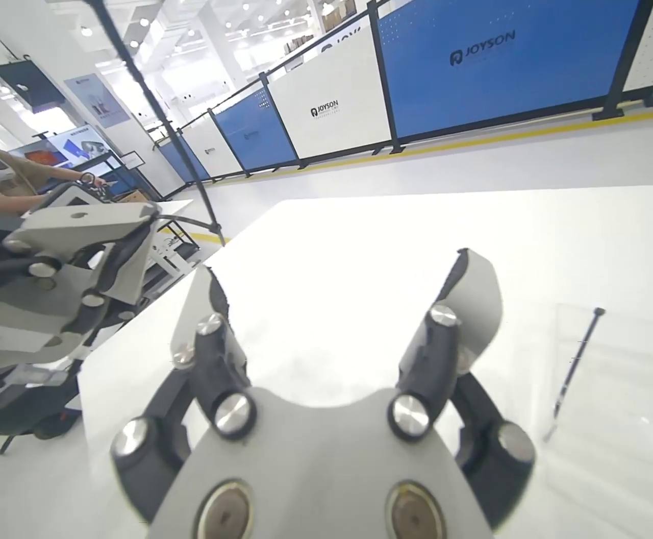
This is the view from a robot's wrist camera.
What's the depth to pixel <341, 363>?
25 centimetres

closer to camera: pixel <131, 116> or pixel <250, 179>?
Pixel <250, 179>

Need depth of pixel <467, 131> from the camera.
205 centimetres

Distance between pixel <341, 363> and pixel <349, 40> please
263 centimetres

